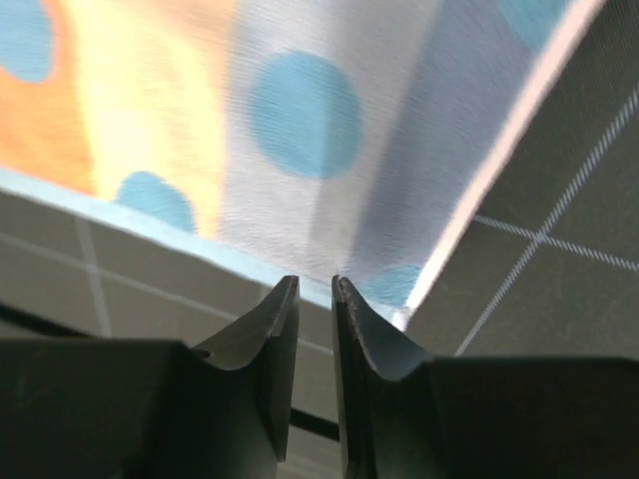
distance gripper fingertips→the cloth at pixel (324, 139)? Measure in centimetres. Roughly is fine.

Around 6 cm to the cloth at pixel (324, 139).

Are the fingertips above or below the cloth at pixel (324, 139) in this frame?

In the frame, the fingertips are below the cloth at pixel (324, 139).

